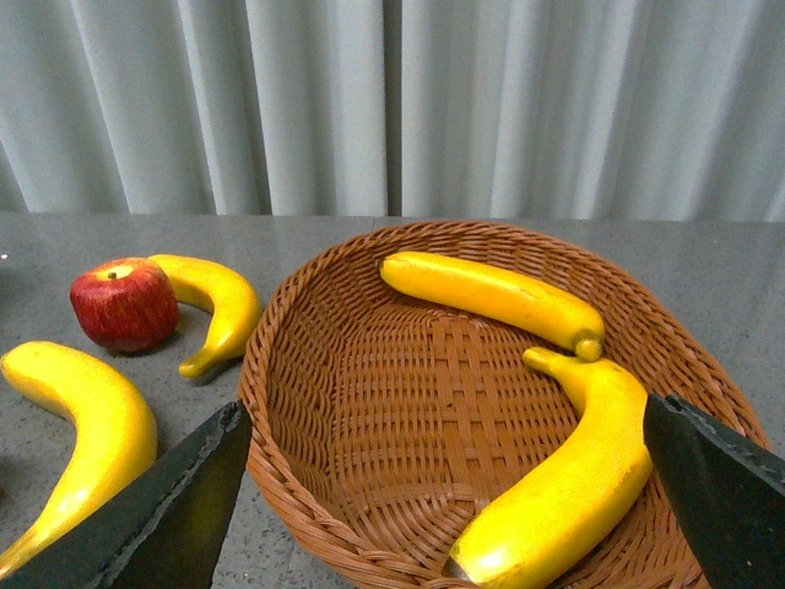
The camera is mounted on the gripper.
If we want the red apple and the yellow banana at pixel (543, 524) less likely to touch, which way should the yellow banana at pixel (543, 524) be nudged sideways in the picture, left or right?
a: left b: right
b
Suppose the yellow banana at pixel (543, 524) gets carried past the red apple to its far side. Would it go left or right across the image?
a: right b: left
b
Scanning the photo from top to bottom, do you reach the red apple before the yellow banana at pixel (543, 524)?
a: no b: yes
b
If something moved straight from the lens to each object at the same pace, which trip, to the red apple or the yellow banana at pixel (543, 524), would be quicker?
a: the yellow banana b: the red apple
a
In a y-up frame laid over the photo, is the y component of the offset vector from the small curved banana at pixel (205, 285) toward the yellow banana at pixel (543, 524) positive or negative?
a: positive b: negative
b
